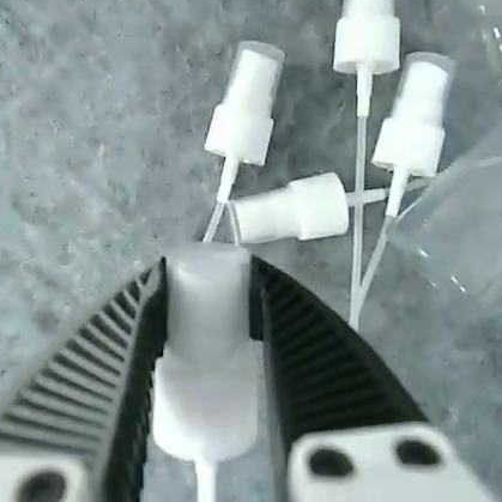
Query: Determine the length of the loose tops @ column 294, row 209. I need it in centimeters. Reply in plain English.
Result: 3.8 centimeters or so.
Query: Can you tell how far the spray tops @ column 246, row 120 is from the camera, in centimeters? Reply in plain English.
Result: It's 18.3 centimeters away.
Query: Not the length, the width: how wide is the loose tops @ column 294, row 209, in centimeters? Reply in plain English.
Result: That'd be about 1.8 centimeters.
